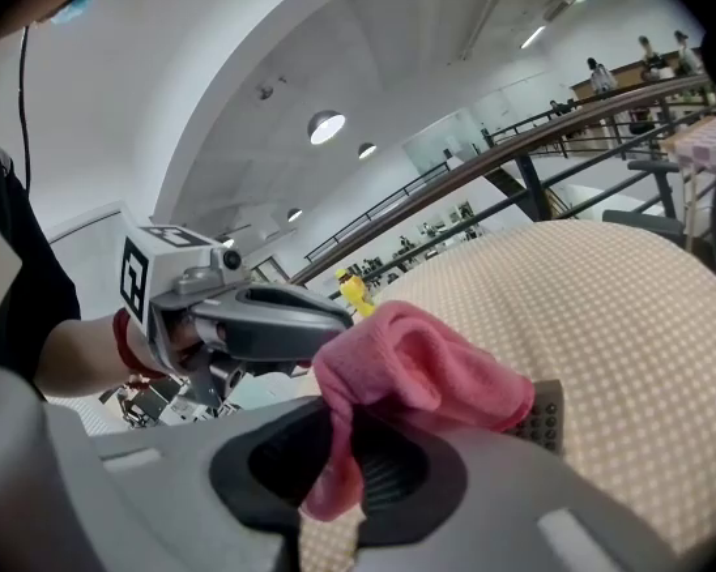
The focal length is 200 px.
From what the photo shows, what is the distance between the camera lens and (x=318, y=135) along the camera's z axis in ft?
7.30

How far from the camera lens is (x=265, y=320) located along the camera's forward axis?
0.12 meters

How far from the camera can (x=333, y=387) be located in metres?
0.09

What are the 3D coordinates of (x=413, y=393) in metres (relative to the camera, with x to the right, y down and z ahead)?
(0.028, 0.053, 0.088)

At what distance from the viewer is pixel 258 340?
0.12 m

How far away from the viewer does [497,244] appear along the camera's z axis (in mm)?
568

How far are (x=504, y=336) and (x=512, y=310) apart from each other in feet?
0.23

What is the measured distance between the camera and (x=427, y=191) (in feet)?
2.63

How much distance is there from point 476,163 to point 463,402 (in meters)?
0.95

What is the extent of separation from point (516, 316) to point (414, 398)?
371 millimetres

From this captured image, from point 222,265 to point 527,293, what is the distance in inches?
20.45

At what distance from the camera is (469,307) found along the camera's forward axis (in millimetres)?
440

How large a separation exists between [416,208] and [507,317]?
0.65 metres

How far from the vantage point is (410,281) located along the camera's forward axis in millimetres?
731

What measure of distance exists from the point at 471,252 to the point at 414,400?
2.227 ft

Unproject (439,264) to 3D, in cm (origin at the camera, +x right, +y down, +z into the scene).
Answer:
(29.9, -8.1, 70.4)

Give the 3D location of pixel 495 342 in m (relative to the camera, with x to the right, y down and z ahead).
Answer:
(0.256, 0.101, 0.319)

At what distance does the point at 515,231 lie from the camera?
55.1cm
